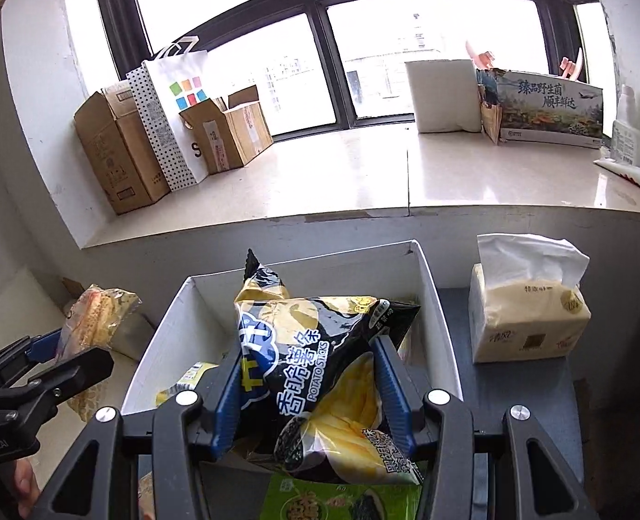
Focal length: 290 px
### What's the range from the camera to point (112, 143)?
Options: 42.5 inches | 13.2 inches | 76.5 inches | 23.7 inches
23.7 inches

### Where along the depth axis is point (198, 401), counting from the camera?
Options: 2.8 inches | 4.8 inches | 1.7 inches
2.8 inches

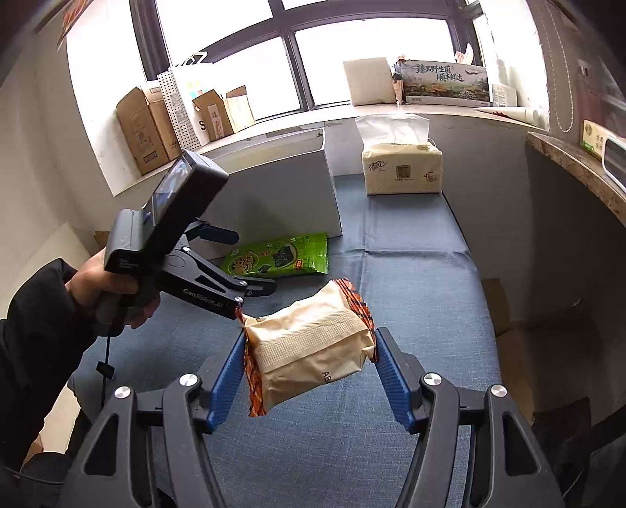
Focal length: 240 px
### What's the range from the camera to point (248, 166)?
Options: 29.7 inches | 17.7 inches
17.7 inches

### Where along the depth axis is point (460, 168), counting from the camera?
Options: 16.3 inches | 34.0 inches | 11.3 inches | 23.6 inches
16.3 inches

